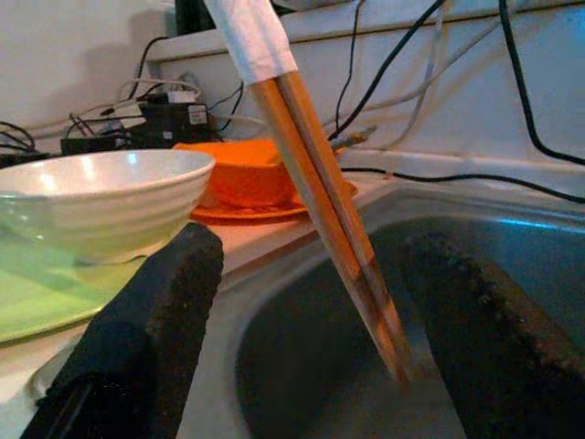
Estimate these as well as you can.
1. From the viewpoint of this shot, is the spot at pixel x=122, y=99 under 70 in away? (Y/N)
Y
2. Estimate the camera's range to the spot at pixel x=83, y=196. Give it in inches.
8.2 in
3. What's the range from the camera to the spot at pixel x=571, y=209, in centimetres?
38.2 cm
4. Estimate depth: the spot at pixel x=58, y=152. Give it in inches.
28.6 in
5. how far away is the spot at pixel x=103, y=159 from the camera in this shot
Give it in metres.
0.330 m
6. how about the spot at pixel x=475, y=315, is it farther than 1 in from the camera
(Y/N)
Y
